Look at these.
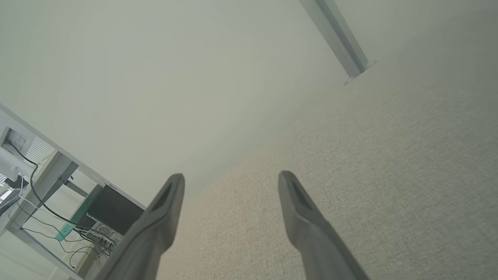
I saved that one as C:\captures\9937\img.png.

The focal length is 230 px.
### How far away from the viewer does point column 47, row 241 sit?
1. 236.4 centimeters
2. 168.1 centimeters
2. 168.1 centimeters

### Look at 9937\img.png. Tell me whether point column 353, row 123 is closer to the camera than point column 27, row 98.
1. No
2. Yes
2. Yes

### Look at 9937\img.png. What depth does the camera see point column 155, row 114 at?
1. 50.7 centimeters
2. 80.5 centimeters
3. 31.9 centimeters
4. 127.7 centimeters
2. 80.5 centimeters

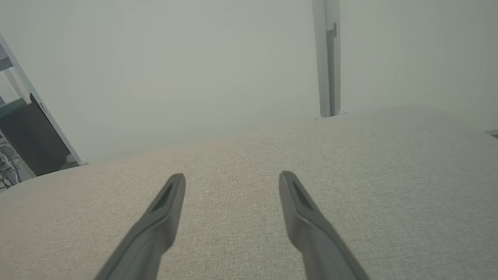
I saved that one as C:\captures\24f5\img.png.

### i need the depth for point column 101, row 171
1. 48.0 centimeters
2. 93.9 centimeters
1. 48.0 centimeters

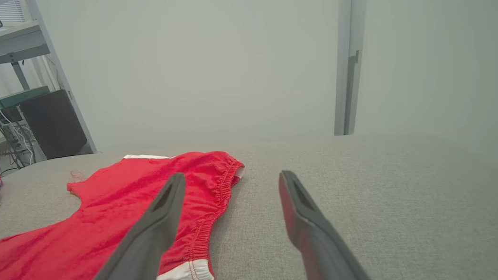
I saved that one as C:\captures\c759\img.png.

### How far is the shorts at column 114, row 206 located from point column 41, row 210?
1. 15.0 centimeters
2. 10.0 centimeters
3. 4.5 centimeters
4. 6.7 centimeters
1. 15.0 centimeters

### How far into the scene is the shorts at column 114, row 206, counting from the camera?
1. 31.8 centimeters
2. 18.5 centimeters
1. 31.8 centimeters

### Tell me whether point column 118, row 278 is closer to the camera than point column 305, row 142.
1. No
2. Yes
2. Yes

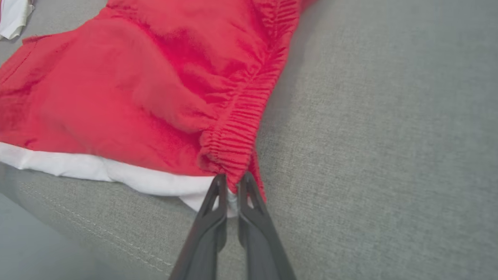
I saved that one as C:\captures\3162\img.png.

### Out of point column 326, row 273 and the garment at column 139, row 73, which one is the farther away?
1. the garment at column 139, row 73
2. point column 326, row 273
1. the garment at column 139, row 73

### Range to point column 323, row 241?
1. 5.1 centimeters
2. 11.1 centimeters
2. 11.1 centimeters

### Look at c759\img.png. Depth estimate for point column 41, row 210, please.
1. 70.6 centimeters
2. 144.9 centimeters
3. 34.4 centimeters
3. 34.4 centimeters

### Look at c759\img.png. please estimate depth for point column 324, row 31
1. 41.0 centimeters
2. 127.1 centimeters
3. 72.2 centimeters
3. 72.2 centimeters

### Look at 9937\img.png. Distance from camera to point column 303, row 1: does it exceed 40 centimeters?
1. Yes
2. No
1. Yes

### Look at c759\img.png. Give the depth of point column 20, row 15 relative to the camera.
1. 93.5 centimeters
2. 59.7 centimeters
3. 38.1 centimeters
1. 93.5 centimeters

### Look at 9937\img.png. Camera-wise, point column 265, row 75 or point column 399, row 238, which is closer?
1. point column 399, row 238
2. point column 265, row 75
1. point column 399, row 238

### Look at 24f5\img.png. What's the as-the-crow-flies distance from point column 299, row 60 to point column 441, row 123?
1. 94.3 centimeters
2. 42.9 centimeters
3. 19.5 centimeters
2. 42.9 centimeters

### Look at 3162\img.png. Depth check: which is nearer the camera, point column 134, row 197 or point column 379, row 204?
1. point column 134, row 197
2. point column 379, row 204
2. point column 379, row 204

